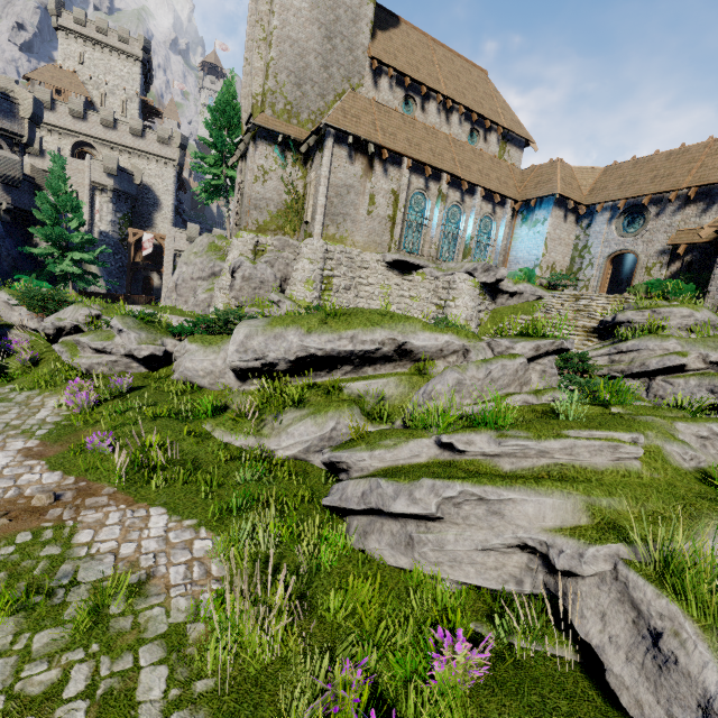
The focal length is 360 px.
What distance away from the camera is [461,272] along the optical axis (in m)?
19.0

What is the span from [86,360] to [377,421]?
33.2 feet

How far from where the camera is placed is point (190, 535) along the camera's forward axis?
583 cm

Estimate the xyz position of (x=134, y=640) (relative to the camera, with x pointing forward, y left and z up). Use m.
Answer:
(4.05, 2.54, -3.17)

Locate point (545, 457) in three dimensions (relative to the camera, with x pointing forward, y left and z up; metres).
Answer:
(5.48, -2.85, -1.50)

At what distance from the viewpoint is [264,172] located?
20.8m

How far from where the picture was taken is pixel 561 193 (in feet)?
75.5

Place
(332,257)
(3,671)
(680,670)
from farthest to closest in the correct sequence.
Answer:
(332,257) → (3,671) → (680,670)

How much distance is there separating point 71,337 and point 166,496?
34.3ft

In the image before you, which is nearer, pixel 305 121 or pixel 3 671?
pixel 3 671

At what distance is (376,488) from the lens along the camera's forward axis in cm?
561

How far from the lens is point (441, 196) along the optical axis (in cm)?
2261

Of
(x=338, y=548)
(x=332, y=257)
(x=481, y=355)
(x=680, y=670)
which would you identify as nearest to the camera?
(x=680, y=670)

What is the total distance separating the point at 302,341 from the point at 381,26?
25876 mm

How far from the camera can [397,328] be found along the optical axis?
10055 millimetres

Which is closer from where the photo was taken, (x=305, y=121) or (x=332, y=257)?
(x=332, y=257)

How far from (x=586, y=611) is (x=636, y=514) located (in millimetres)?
1363

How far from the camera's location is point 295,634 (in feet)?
14.1

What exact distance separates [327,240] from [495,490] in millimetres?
17789

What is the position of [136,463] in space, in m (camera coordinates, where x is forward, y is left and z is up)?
(7.26, 4.50, -2.12)

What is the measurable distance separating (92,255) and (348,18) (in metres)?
22.5

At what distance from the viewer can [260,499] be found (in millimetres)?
6664

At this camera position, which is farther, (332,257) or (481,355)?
(332,257)
